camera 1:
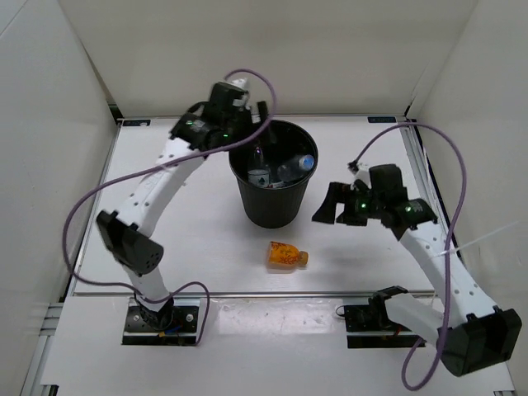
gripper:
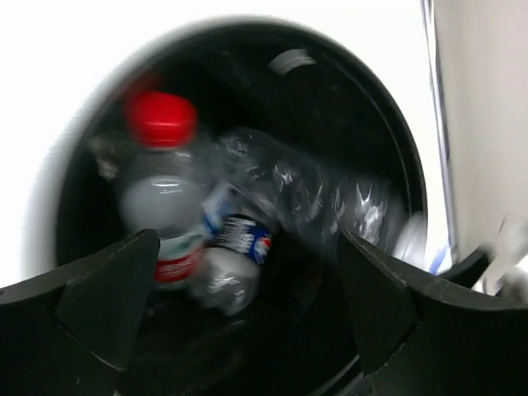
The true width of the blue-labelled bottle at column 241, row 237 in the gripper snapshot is 6 cm.
